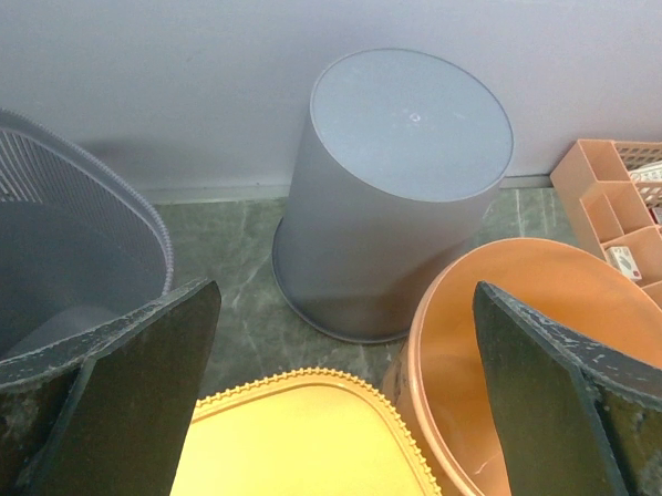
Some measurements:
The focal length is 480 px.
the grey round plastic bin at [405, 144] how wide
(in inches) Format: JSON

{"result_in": 7.2}

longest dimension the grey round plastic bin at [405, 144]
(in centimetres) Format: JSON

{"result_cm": 34.6}

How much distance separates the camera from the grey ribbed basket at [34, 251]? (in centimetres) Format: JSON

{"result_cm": 45.1}

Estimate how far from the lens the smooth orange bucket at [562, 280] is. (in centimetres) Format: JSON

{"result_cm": 44.6}

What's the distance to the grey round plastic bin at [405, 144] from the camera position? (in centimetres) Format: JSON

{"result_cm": 42.0}

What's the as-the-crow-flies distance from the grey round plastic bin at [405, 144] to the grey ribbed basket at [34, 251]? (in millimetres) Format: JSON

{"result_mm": 365}

